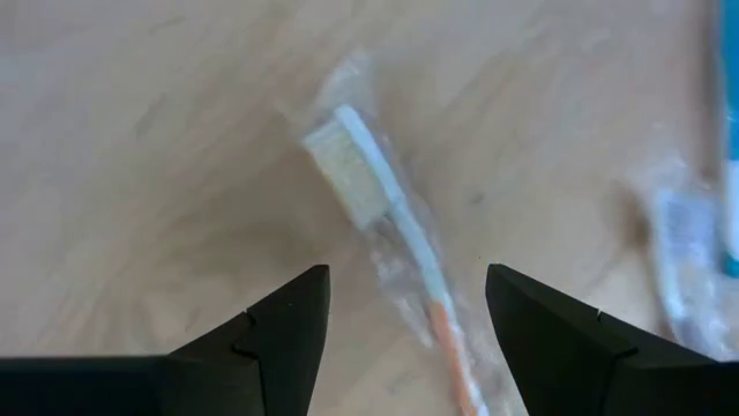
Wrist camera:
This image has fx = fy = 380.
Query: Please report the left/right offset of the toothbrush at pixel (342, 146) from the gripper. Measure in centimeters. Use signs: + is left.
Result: 1.9
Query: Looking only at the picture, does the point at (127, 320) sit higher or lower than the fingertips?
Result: lower
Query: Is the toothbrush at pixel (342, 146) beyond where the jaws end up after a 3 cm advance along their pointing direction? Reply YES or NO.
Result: NO
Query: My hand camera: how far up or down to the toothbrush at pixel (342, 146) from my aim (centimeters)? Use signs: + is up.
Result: 3.6
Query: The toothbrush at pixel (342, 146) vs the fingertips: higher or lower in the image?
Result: higher
